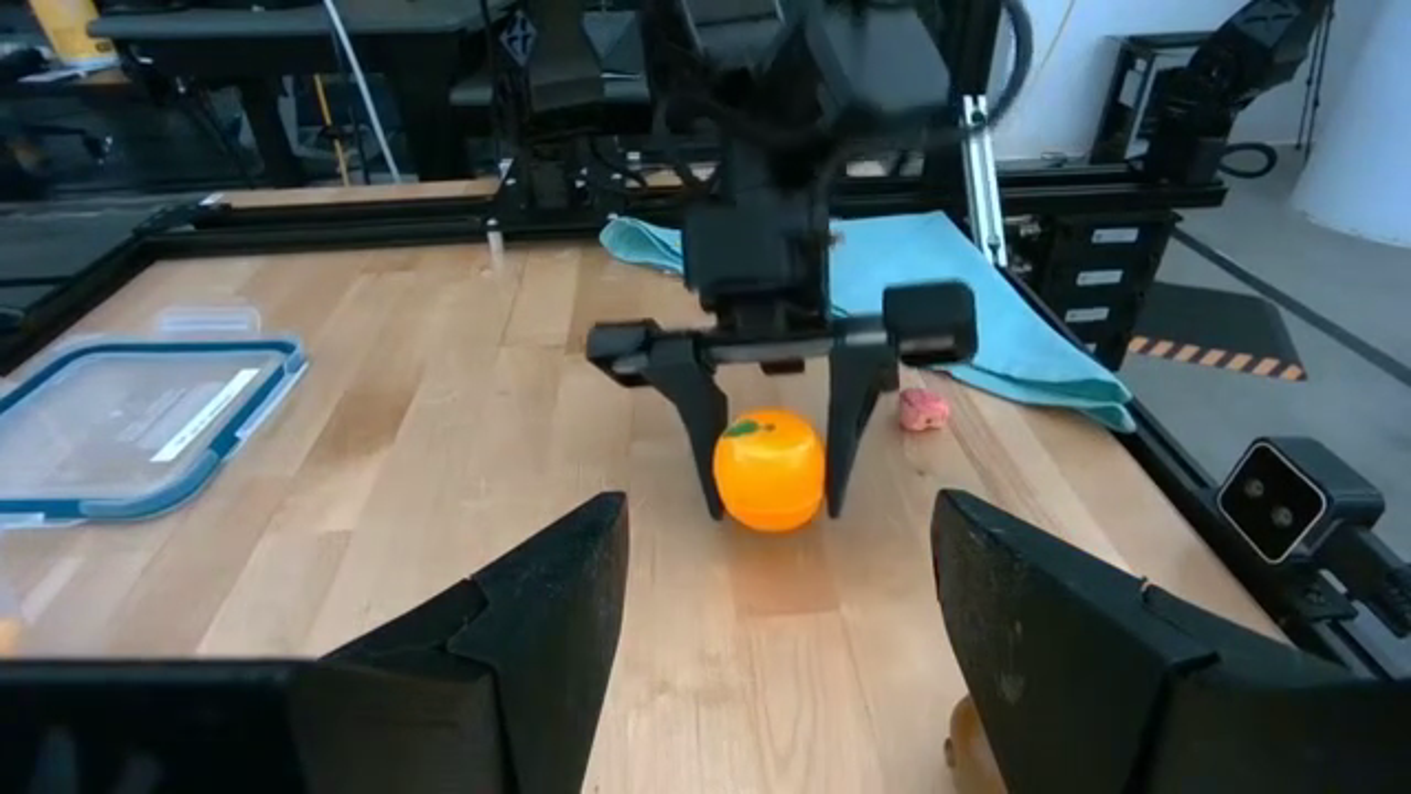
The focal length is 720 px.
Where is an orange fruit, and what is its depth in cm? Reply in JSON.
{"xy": [766, 466], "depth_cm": 30.9}
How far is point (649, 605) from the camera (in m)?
0.32
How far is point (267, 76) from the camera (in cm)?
90.7
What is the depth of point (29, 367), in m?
0.48
